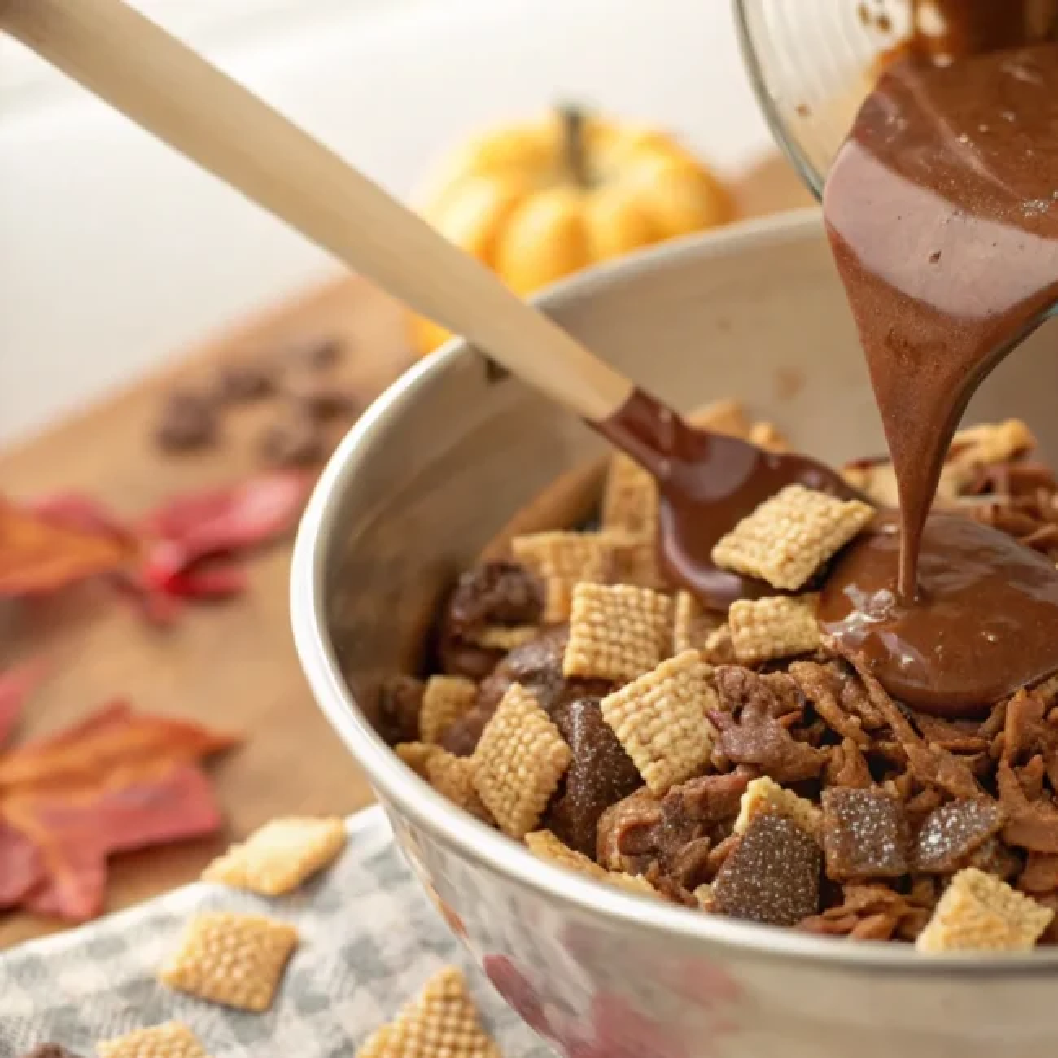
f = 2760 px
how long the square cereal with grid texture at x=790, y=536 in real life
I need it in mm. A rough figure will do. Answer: 29
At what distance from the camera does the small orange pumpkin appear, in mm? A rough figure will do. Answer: 669
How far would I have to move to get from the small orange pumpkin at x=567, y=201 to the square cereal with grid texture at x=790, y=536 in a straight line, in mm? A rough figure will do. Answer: 214
